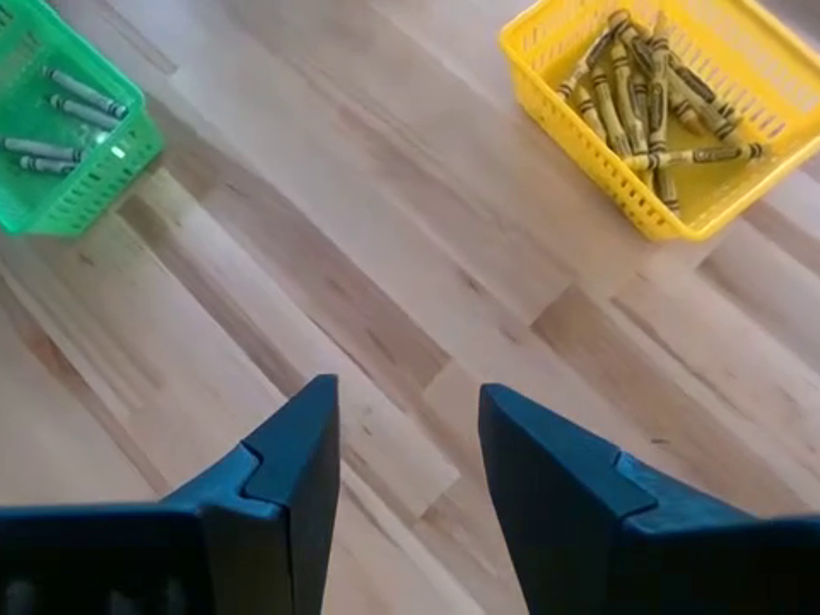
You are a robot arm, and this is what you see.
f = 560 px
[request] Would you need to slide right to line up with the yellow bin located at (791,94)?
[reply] yep
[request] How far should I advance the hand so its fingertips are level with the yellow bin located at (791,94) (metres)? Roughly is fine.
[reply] 0.22 m.
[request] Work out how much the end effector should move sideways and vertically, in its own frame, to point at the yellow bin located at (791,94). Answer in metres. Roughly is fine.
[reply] 0.21 m to the right, 0.06 m up.
